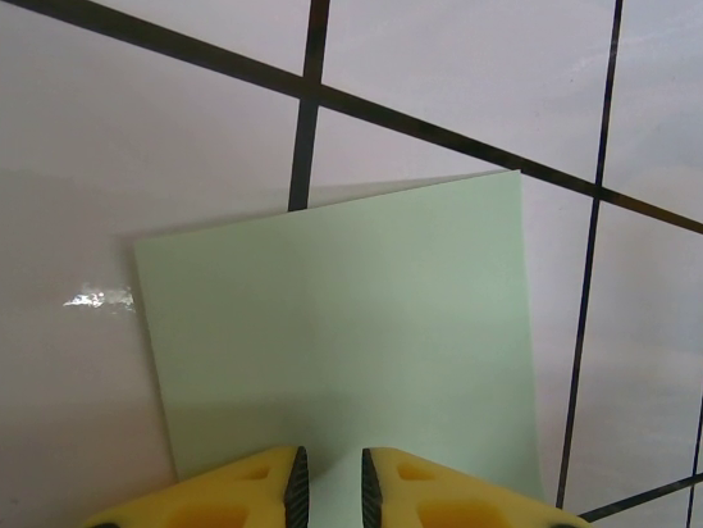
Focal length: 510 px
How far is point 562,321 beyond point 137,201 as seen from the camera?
by 0.070 m

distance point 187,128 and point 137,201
I get 0.014 m.

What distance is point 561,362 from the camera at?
It's roughly 0.145 m from the lens.

